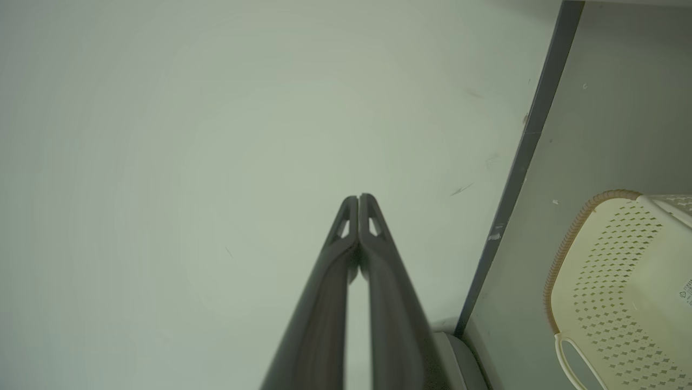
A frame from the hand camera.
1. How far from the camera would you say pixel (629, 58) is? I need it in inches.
about 14.3 inches
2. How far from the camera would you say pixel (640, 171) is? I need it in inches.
about 14.6 inches
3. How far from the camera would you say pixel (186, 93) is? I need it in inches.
about 17.6 inches
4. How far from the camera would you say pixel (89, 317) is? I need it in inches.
about 25.5 inches
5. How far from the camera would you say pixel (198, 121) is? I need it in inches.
about 18.6 inches
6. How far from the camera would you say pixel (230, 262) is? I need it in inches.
about 25.6 inches
